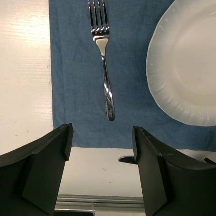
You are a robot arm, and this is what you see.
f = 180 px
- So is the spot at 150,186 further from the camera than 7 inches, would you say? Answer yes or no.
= no
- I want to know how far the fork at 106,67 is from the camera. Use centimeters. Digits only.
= 28.0
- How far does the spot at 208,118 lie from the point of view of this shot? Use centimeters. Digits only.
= 28.1
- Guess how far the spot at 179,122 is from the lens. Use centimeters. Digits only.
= 31.8
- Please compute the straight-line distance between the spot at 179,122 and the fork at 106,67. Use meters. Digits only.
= 0.165
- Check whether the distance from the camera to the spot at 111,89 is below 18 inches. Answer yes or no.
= yes
